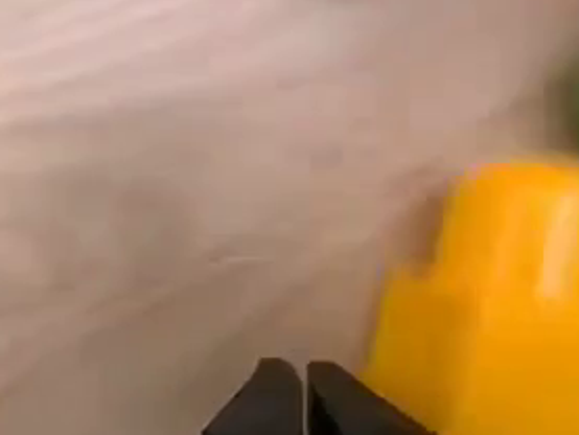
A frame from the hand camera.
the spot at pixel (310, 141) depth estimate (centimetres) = 12.0
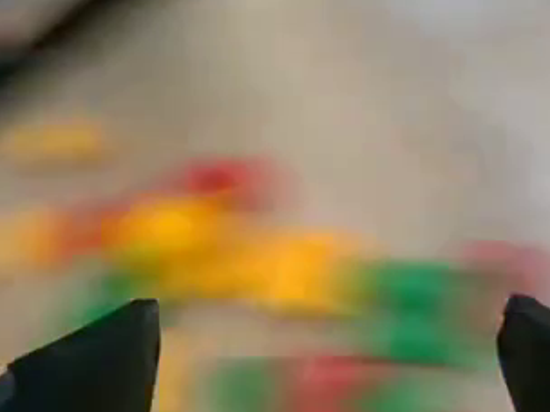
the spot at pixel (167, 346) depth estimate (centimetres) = 45.2
